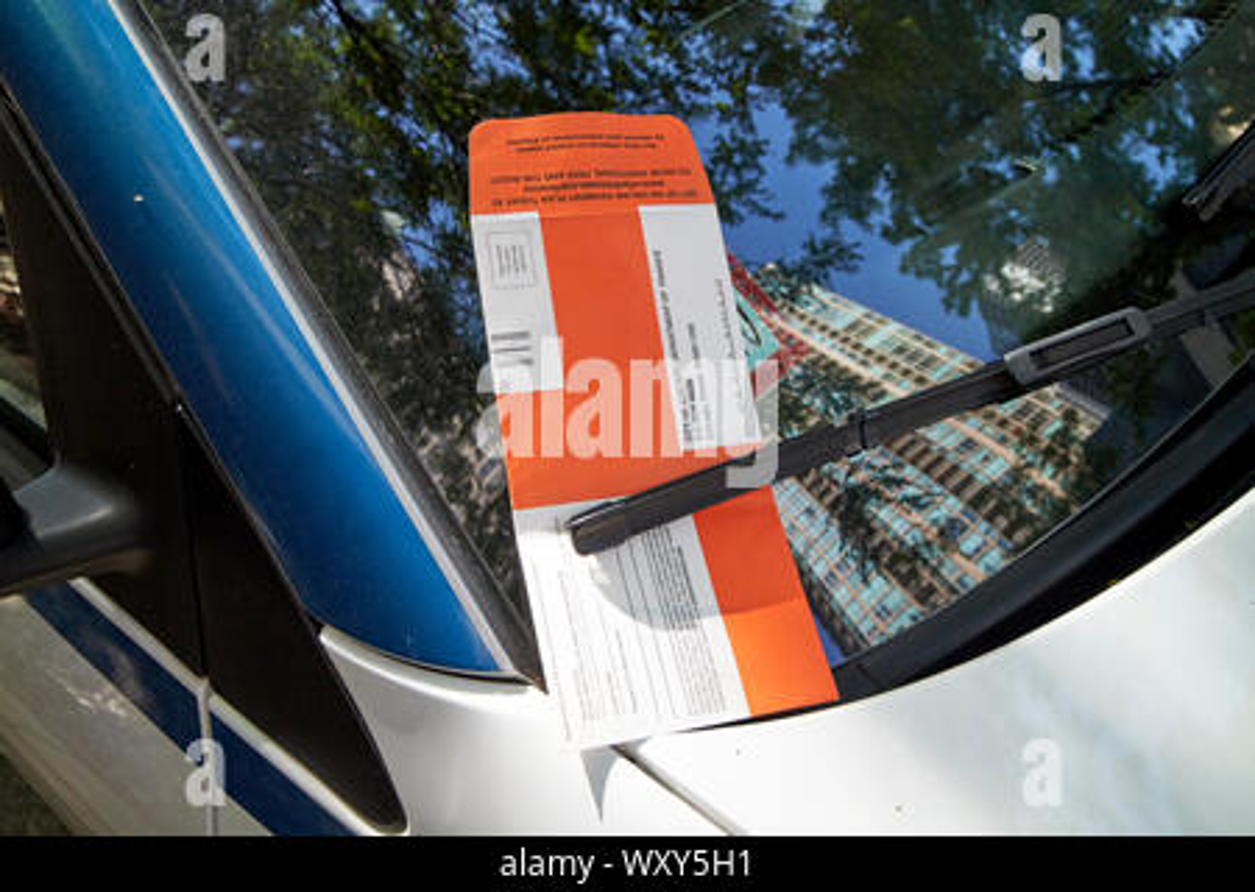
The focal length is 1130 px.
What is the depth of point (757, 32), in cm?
55.1
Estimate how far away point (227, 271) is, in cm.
44.4
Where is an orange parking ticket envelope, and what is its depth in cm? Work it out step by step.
Location: (628, 427)
Edge pixels: (561, 115), (695, 723)
Size in the image = √((695 − 561)² + (723 − 115)²) = 623 px
Real size ≈ 25.0 cm
Depth = focal length × real size ÷ size in the image = 1130 × 25.0 ÷ 623 = 45.3 cm
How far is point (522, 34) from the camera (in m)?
0.511
